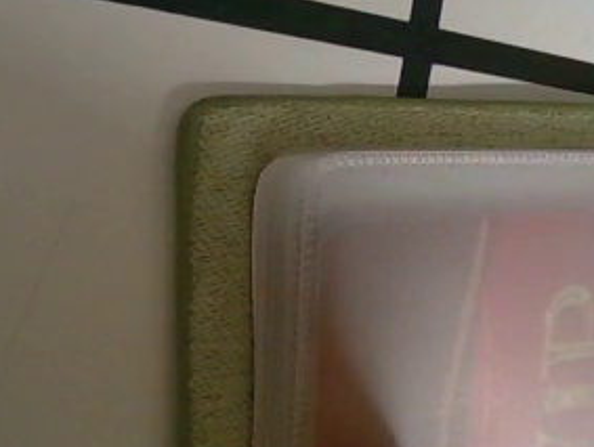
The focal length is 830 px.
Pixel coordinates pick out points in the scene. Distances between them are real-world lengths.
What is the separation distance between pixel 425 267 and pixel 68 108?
0.129 feet

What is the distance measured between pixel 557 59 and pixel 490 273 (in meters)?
0.03

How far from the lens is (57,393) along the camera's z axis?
0.08m

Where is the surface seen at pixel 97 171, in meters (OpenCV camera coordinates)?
(-0.019, -0.005, 0.081)

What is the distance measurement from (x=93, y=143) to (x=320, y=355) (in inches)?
1.22

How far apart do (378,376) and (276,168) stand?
2.6 centimetres

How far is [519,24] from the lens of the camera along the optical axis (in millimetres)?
97

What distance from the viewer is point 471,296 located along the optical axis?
0.303ft

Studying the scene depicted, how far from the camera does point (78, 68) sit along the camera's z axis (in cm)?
7.9

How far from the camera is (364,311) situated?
0.09m

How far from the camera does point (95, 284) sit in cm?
8.4

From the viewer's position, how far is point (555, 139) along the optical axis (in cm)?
9.5

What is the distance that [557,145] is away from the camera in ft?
0.31

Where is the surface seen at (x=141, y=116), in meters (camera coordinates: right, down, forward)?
(-0.015, -0.010, 0.082)

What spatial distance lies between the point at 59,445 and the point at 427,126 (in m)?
0.05

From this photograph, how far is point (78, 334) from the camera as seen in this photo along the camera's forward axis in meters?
0.08

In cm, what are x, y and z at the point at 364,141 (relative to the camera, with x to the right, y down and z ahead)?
(0.7, -0.9, 8.8)
